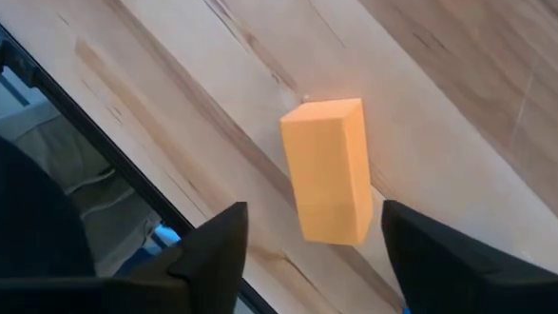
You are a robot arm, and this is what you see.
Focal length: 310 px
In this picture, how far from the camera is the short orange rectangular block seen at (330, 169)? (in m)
0.128 m

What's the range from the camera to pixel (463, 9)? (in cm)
11.2 cm

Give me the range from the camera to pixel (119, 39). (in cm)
19.0 cm

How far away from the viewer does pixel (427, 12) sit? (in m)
0.118 m

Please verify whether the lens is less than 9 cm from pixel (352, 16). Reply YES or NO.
NO

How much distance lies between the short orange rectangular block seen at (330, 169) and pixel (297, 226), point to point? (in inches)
2.8 in

